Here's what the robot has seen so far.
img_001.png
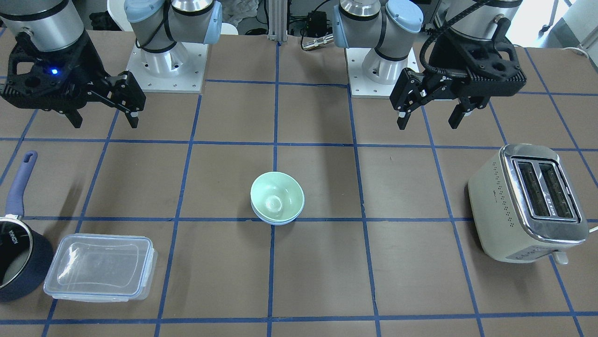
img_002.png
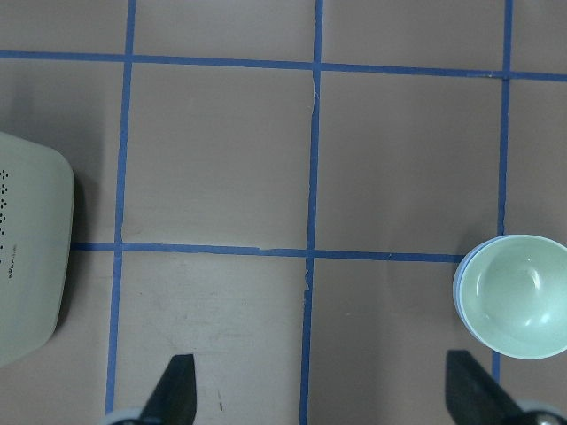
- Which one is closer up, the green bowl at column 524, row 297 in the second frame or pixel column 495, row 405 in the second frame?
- Pixel column 495, row 405 in the second frame.
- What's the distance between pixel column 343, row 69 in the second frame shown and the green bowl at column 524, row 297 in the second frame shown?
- 364 mm.
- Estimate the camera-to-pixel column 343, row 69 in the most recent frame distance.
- 527 mm.
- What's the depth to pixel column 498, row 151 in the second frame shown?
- 526 mm.
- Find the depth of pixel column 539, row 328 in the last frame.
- 488 mm.
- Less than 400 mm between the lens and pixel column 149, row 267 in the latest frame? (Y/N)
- N.
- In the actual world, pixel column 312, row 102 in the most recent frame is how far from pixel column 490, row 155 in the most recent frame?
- 238 mm.
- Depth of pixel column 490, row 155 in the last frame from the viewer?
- 526 mm.
